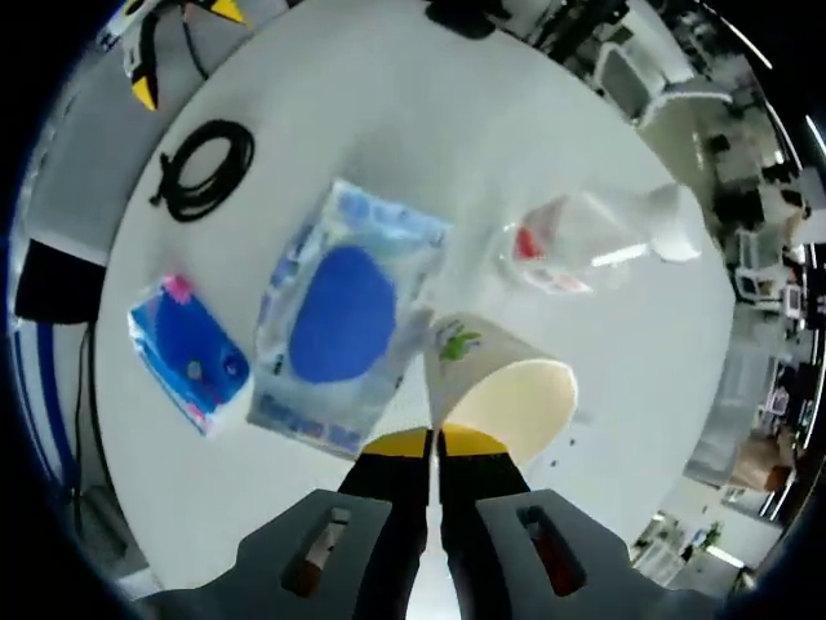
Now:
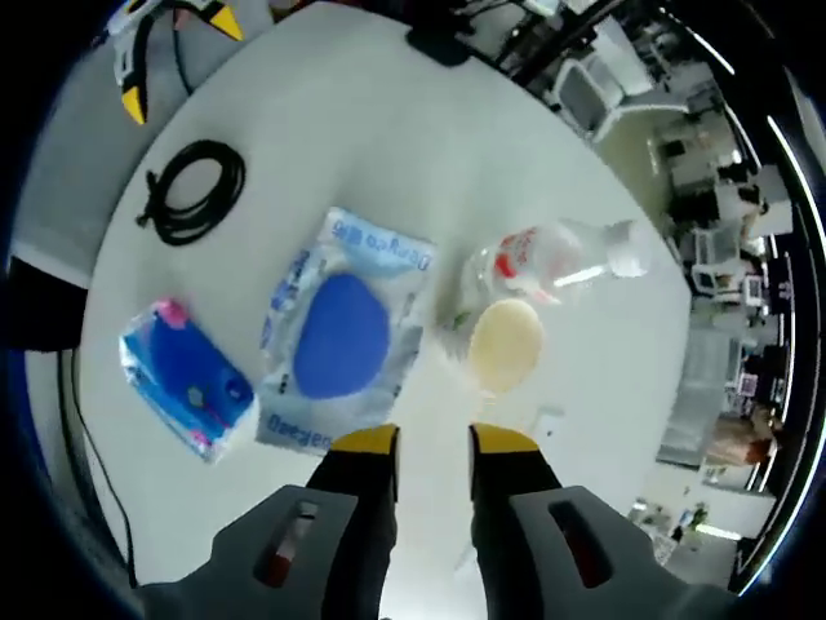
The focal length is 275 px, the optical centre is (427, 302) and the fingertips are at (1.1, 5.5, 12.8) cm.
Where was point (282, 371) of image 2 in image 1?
[277, 350]
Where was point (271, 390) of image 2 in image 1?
[266, 370]
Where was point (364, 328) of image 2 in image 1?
[368, 308]
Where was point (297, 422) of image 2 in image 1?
[289, 406]
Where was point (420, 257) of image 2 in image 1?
[432, 233]
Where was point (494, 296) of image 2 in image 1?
[515, 279]
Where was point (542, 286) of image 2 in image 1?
[569, 268]
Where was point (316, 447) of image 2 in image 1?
[309, 435]
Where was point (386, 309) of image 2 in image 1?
[393, 287]
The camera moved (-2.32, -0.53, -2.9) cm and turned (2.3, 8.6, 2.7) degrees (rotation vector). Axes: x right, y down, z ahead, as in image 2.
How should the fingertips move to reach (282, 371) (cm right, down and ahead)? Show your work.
In image 1: (277, 350)
Lens distortion: noticeable, but triangulation still works here
With the camera's turn undone = (277, 350) rotated by (-2.3, -8.6, -2.7) degrees = (220, 376)
Disparity in x = 220 − 282 = -62 px
Pixels from centre = 220 − 427 = -207 px
Depth = (focal length × move right − pixels from centre × move ahead) / disparity = (275 × (-2.32) − (-207) × (-2.9)) / (-62) = (-638 − 600.3) / (-62) = -1238.3 / (-62) = 20.0 cm
Right of the camera ≈ -12.1 cm
Down from the camera ≈ 5.7 cm
From the fingertips = (right, down, depth) − fingertips = (-12.1, 5.7, 20.0) − (1.1, 5.5, 12.8) = (-13.2, 0.2, 7.2) cm
Would the fingertips close on that exact spot? no
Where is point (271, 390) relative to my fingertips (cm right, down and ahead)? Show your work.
In image 1: (266, 370)
Lens distortion: noticeable, but triangulation still works here
With the camera's turn undone = (266, 370) rotated by (-2.3, -8.6, -2.7) degrees = (206, 400)
Disparity in x = 206 − 271 = -65 px
Pixels from centre = 206 − 427 = -221 px
Depth = (focal length × move right − pixels from centre × move ahead) / disparity = (275 × (-2.32) − (-221) × (-2.9)) / (-65) = (-638 − 640.9) / (-65) = -1278.9 / (-65) = 19.7 cm
Right of the camera ≈ -13.3 cm
Down from the camera ≈ 7.5 cm
From the fingertips = (right, down, depth) − fingertips = (-13.3, 7.5, 19.7) − (1.1, 5.5, 12.8) = (-14.4, 2.0, 6.9) cm
Would the fingertips close on that exact spot? no
